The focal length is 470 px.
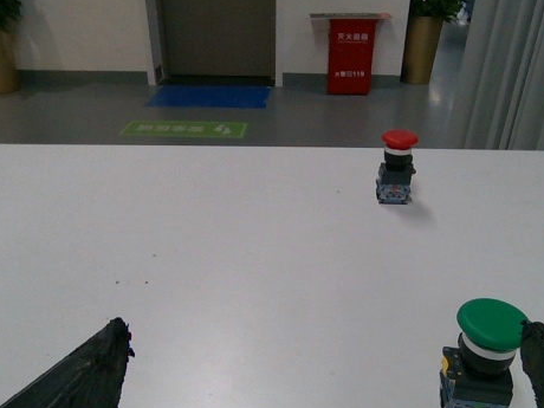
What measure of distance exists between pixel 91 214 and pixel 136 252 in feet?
0.32

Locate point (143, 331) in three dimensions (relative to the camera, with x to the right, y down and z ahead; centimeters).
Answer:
(-9.5, 9.5, 34.6)

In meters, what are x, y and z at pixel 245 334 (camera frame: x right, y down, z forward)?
(-0.020, 0.096, 0.344)

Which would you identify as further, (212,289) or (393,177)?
(393,177)

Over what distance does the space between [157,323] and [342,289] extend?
15.1 cm

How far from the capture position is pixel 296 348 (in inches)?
13.01

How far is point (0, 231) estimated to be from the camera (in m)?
0.47

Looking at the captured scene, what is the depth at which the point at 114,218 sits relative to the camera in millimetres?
497

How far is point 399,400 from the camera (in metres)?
0.29

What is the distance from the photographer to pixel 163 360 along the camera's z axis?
321 mm

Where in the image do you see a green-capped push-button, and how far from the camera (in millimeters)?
(487, 363), 234 millimeters

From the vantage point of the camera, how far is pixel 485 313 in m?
0.24

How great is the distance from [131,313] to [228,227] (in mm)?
145

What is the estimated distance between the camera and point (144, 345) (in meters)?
0.33

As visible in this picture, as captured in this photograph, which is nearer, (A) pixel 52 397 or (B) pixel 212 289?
(A) pixel 52 397

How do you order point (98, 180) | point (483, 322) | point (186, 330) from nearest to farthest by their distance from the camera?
point (483, 322)
point (186, 330)
point (98, 180)

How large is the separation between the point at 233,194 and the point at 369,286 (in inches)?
8.29

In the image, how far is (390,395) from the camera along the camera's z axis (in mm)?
293

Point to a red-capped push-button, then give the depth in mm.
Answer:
(396, 168), 500 mm
